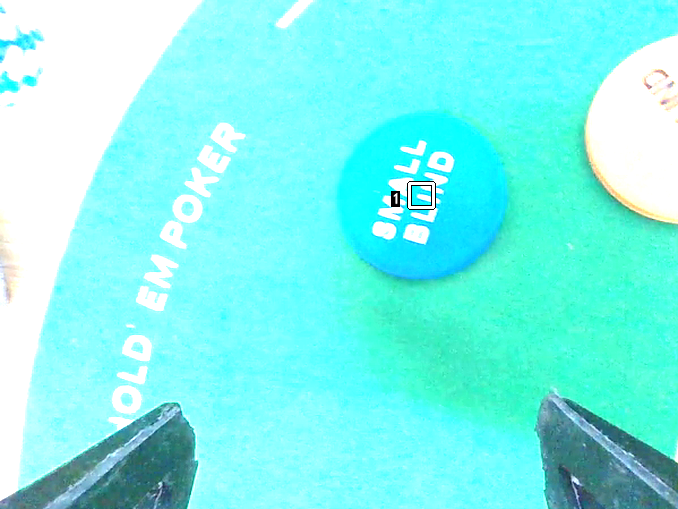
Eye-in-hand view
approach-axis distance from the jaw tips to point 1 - 5 cm
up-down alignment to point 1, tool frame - 4 cm up
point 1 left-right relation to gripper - right
